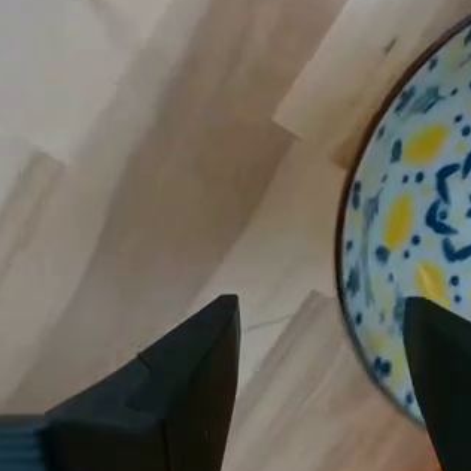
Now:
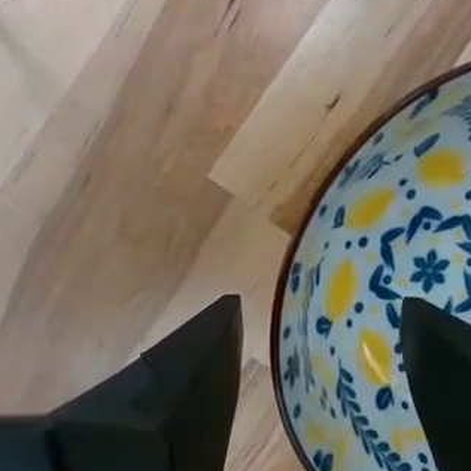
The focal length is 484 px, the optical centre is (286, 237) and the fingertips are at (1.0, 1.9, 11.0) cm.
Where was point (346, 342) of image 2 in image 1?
[403, 271]
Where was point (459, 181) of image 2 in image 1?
out of view
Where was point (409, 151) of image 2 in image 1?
[464, 86]
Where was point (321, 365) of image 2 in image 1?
[380, 288]
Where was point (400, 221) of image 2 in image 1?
[455, 157]
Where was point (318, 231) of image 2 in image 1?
[374, 165]
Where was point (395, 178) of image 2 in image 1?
[451, 114]
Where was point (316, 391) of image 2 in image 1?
[376, 308]
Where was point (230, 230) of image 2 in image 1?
[292, 168]
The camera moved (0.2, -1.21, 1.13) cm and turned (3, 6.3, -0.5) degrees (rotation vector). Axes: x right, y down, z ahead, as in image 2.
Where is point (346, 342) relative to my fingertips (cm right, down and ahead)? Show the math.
In image 1: (403, 271)
Lens distortion: small
Corrected for the turn = (403, 271) rotated by (-3, -6.3, 0.5) degrees = (348, 296)
Shift in y = 296 - 342 = -46 px
Pixels from centre = 296 - 237 = 59 px
Depth = (focal length · move down - pixels from centre · move ahead) / shift = (484 · (-1.21) - 59 · 1.13) / (-46) = (-585.64 - 66.67) / (-46) = -652.31 / (-46) = 14.2 cm
Right of the camera = (x - centre x) · depth / focal length = (346 - 286) · 14.2 / 484 = 1.8 cm
Down from the camera = (y - centre y) · depth / focal length = (342 - 237) · 14.2 / 484 = 3.1 cm
Offset = (right, down, depth) - fingertips = (1.8, 3.1, 14.2) - (1.0, 1.9, 11.0) = (0.8, 1.2, 3.2) cm
If I closed now, would that point be between the fingertips? no
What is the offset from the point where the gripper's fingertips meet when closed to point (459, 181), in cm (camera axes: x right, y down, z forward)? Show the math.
In image 1: out of view, so can't triangulate
Depth ≈ 14.7 cm
Right of the camera = (x - centre x) · depth / focal length = (459 - 286) · 14.7 / 484 = 5.3 cm
Down from the camera = (y - centre y) · depth / focal length = (181 - 237) · 14.7 / 484 = -1.7 cm
Offset = (right, down, depth) - fingertips = (5.3, -1.7, 14.7) - (1.0, 1.9, 11.0) = (4.3, -3.6, 3.7) cm
If I closed now, would that point be between the fingertips? no
